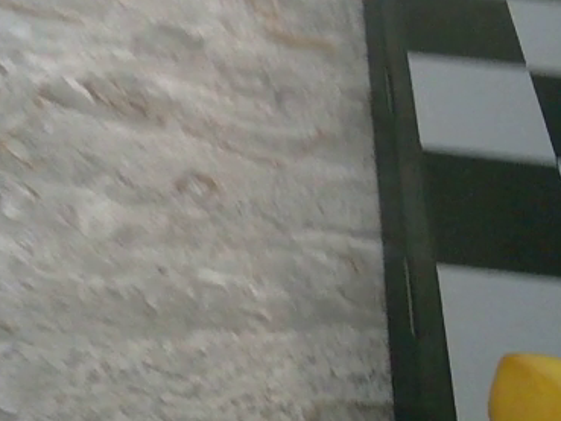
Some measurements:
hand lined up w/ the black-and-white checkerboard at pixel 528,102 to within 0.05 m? nope
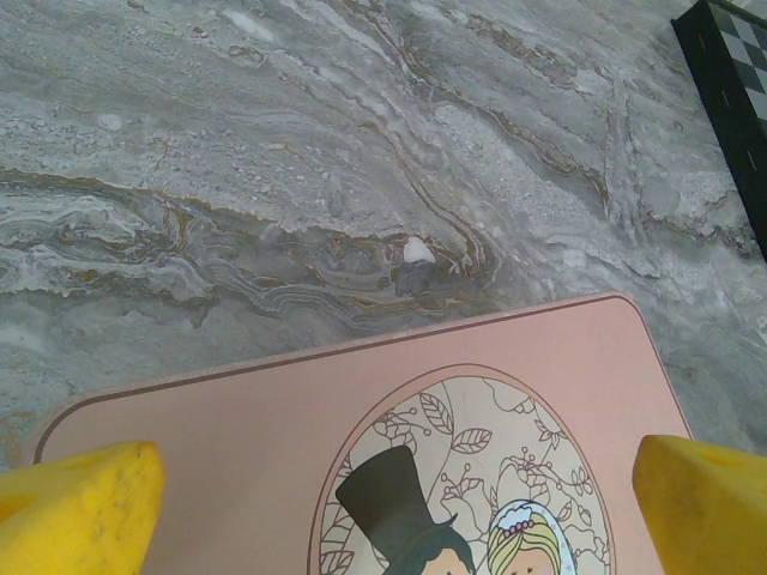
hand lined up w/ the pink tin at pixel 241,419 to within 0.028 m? nope
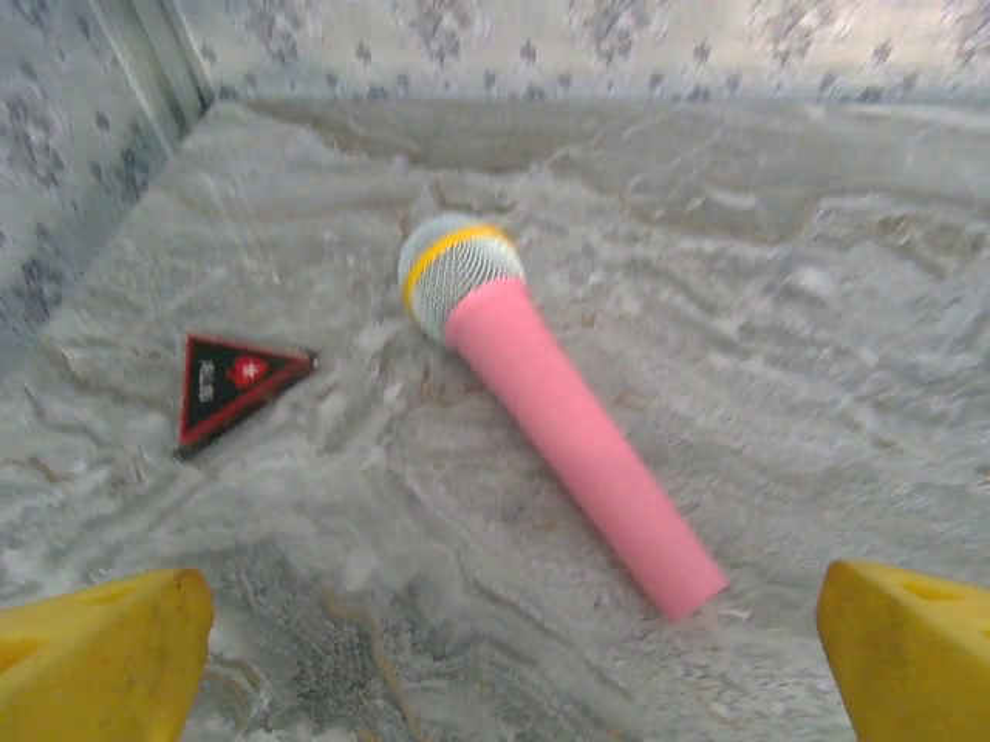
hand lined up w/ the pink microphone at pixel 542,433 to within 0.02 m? nope
